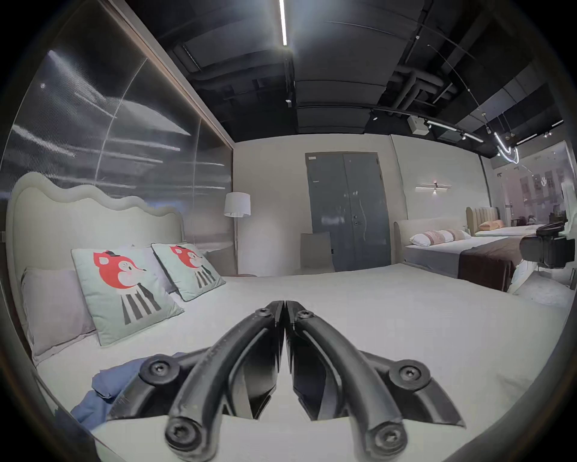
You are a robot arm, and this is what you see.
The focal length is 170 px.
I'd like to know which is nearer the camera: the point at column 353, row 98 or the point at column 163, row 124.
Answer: the point at column 163, row 124
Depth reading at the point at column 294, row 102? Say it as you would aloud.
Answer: seven feet
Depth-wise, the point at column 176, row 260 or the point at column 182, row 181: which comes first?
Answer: the point at column 176, row 260
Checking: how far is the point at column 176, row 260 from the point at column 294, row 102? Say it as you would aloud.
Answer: eight feet
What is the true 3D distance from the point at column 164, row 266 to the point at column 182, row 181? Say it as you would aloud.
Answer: four feet
